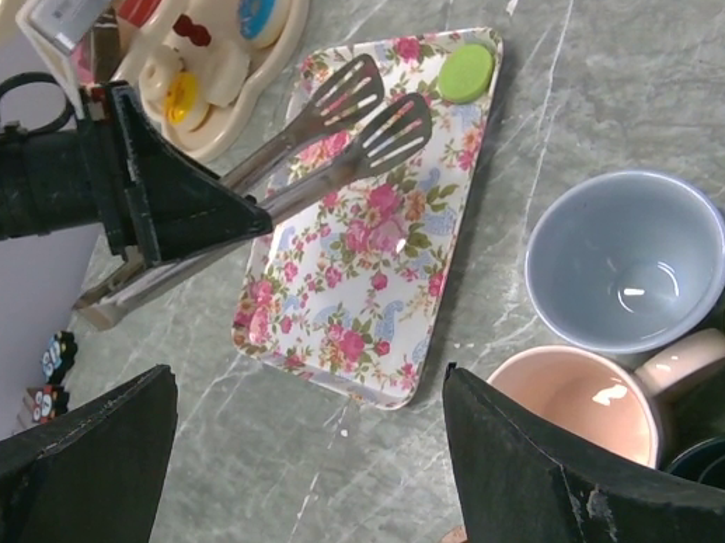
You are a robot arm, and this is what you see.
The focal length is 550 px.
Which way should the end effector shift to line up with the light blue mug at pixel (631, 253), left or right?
Easy: right.

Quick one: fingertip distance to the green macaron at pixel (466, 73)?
Distance is 35.3 cm.

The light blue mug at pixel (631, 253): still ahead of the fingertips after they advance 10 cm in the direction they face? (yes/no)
Yes

